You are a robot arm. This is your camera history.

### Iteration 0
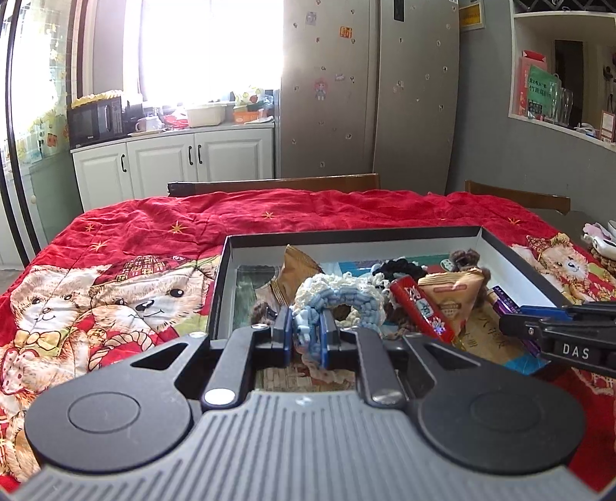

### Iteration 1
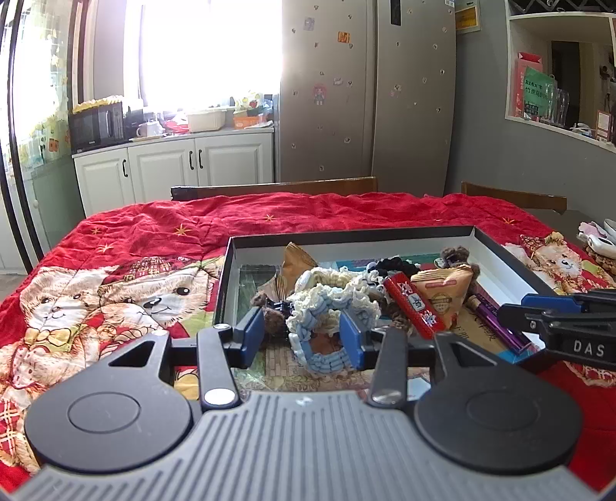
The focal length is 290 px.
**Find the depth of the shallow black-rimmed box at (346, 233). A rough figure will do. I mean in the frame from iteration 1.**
About 321 mm.


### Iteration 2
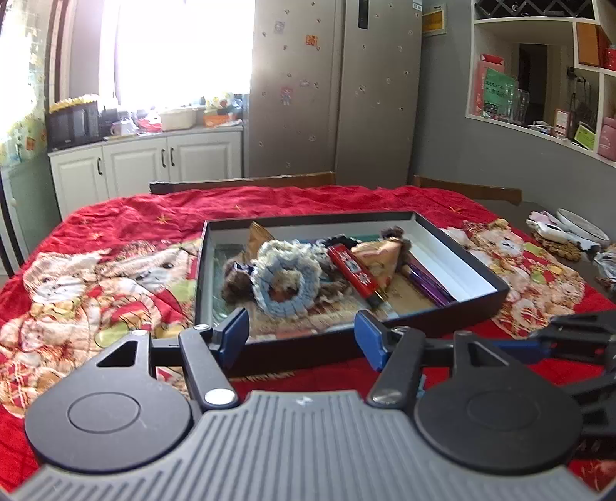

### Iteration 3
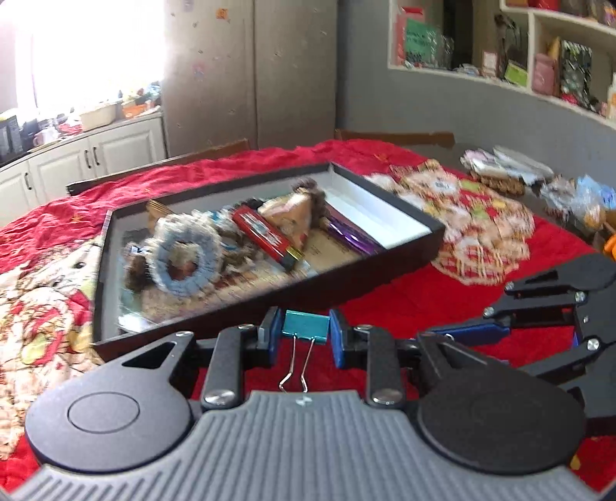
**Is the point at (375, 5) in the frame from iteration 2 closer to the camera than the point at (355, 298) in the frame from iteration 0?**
No.

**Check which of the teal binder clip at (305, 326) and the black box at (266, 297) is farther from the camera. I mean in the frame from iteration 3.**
The black box.


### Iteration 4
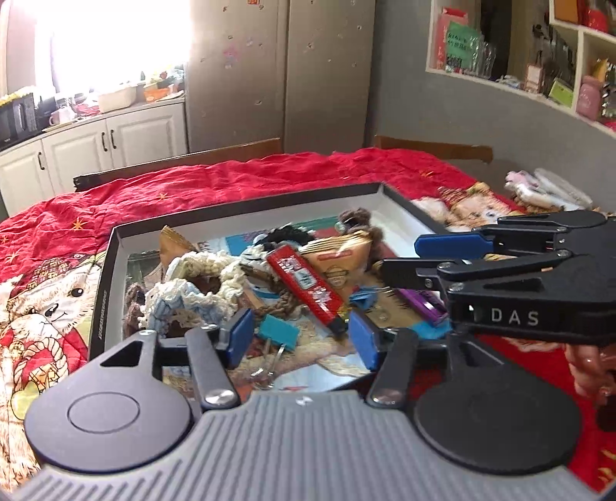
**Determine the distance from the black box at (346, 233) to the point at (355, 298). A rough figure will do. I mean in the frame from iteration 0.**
About 149 mm.

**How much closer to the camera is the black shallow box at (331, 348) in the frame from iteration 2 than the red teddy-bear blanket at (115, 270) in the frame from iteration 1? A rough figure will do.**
86 mm.

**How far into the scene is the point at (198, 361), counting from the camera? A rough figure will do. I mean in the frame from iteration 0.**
About 80 mm.

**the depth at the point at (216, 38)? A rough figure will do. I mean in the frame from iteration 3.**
About 1003 mm.

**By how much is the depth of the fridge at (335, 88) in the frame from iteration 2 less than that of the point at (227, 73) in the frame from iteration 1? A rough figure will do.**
458 mm.

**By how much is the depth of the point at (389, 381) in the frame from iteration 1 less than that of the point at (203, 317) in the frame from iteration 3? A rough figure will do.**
103 mm.

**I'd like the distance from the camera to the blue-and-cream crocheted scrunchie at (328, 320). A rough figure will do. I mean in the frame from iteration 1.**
About 196 mm.

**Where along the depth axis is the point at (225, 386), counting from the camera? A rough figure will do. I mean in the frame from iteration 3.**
About 64 mm.

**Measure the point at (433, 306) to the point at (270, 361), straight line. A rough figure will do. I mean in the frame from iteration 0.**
About 157 mm.

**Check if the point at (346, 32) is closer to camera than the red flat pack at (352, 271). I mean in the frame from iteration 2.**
No.

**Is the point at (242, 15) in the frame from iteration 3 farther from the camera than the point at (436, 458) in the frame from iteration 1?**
Yes.

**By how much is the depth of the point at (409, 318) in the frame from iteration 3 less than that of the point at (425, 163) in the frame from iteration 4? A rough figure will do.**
331 mm.

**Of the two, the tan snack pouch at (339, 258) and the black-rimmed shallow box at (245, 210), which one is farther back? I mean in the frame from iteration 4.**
The black-rimmed shallow box.

